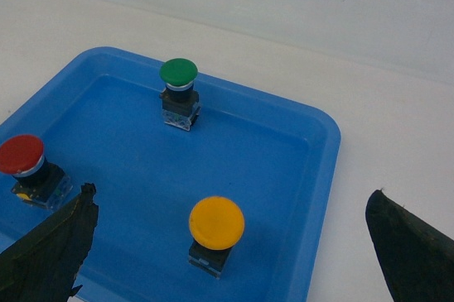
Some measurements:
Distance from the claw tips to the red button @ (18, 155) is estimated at 9.0 inches.
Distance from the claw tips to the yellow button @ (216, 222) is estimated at 5.3 inches.
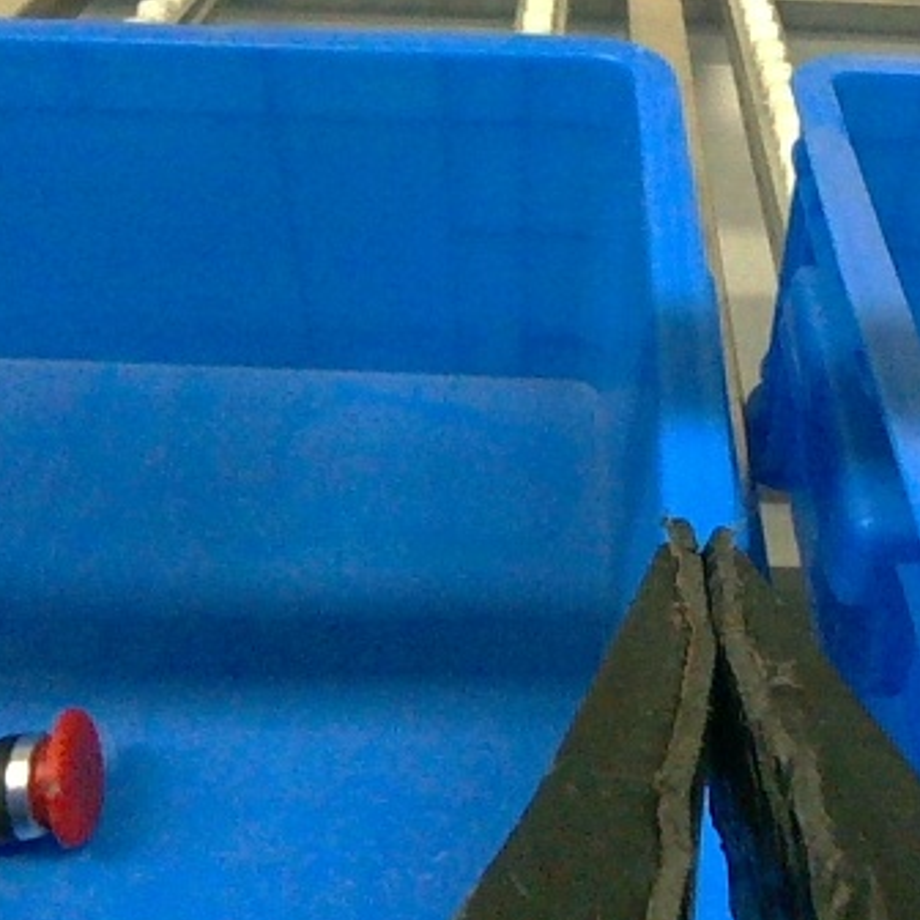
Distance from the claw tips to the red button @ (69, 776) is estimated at 11.4 inches.
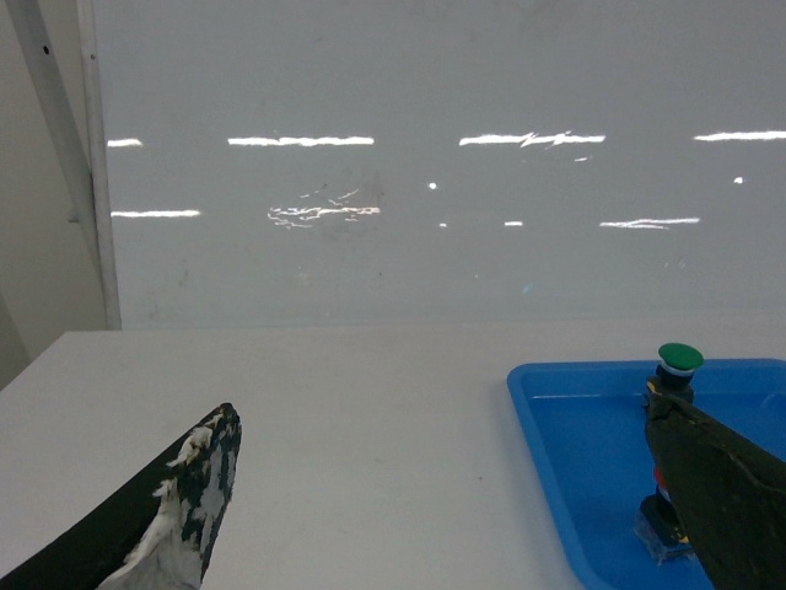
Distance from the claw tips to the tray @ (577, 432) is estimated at 16.9 inches.
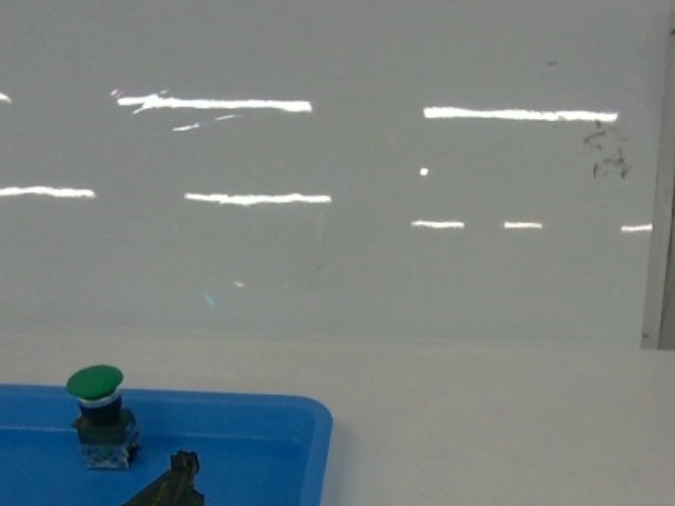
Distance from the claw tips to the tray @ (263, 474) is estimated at 16.4 inches.
